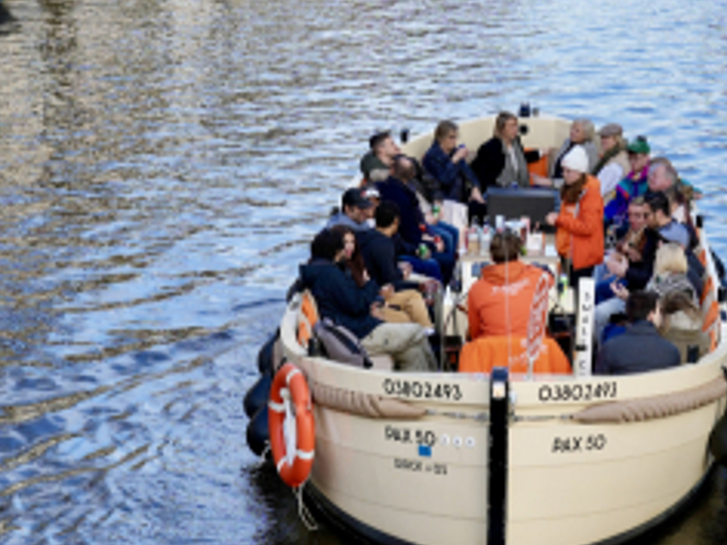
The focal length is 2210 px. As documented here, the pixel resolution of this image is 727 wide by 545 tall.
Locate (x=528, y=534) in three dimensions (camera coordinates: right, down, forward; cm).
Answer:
(97, 154, 1303)

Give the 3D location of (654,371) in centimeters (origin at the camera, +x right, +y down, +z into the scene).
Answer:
(177, 60, 1340)

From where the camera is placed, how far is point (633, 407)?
13114 mm

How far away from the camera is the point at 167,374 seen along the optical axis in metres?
17.9

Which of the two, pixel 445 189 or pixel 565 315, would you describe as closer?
pixel 565 315

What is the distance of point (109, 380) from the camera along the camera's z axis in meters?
17.7

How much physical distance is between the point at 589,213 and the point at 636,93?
14.4 meters

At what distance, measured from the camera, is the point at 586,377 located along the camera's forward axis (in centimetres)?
1288

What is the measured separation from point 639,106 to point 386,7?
12247mm

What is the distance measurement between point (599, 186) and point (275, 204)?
6.83 metres

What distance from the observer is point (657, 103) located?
1216 inches

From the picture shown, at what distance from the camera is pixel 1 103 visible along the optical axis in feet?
101

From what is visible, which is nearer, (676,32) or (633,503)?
(633,503)

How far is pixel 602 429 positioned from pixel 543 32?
25765 mm

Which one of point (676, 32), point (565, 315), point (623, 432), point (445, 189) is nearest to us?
point (623, 432)

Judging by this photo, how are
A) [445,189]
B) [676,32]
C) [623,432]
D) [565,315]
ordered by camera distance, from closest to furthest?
[623,432], [565,315], [445,189], [676,32]

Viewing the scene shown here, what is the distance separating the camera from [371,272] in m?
16.4

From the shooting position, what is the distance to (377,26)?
129 feet

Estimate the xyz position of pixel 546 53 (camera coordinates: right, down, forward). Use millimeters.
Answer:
(2950, -3533, 35531)

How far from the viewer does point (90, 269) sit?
2125 centimetres

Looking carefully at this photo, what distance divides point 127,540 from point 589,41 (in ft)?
78.8

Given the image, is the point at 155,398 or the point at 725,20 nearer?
the point at 155,398

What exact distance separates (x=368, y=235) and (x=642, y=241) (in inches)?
83.2
